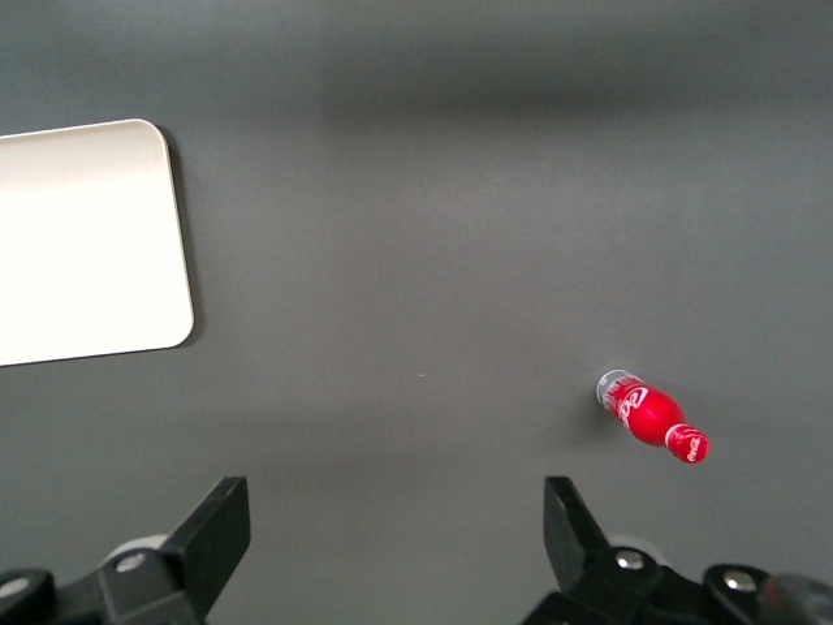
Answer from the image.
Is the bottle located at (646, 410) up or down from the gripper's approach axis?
Move down.
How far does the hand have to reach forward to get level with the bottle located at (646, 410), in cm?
Looks like 30.9 cm.
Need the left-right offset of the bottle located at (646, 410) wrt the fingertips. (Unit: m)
My estimate is 0.219 m to the right.
